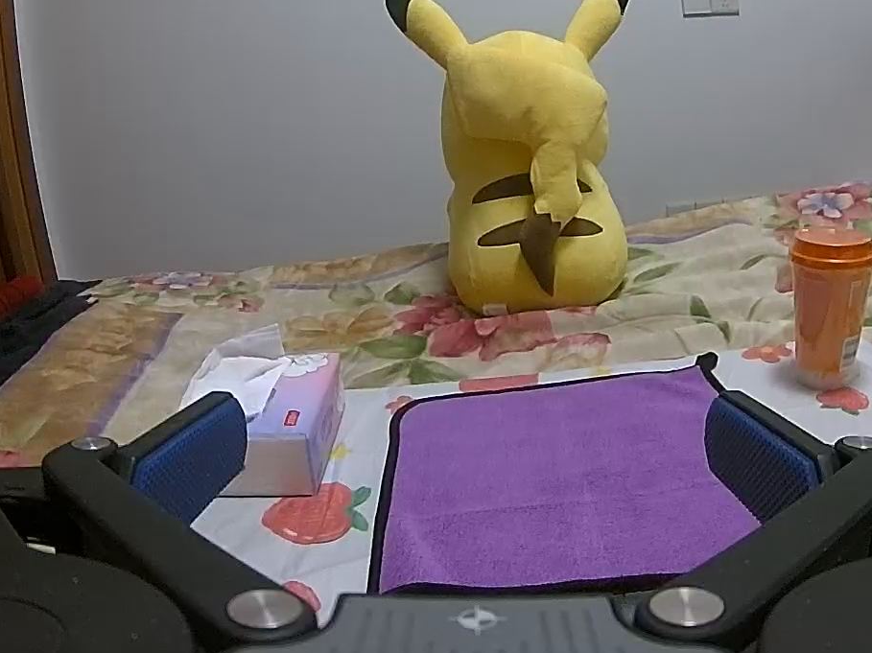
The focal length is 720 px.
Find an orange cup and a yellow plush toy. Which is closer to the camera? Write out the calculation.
Orange cup: pixel (834, 259), depth ≈ 54.5 cm
Yellow plush toy: pixel (534, 229), depth ≈ 84.0 cm
Compare the depths: 54.5 < 84.0
Answer: orange cup
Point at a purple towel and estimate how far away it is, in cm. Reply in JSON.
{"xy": [588, 480], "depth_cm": 48.6}
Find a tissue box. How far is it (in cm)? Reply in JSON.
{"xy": [290, 441], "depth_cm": 48.8}
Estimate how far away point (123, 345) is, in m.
0.814
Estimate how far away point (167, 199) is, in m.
1.854
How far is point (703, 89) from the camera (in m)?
1.876
